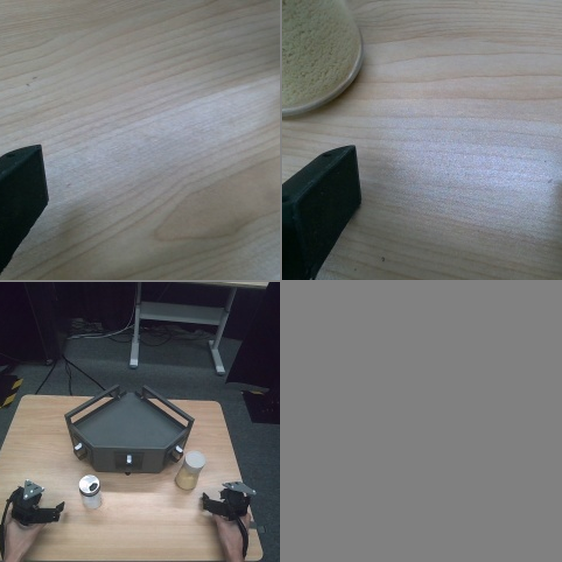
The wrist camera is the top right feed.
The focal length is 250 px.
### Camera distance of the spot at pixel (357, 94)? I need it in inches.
4.2

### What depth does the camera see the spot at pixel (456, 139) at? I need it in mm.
92

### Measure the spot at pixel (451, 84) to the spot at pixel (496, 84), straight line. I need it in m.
0.018

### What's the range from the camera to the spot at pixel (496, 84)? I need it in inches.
4.0

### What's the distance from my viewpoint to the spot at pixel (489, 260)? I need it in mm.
72

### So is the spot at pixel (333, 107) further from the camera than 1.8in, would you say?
Yep.

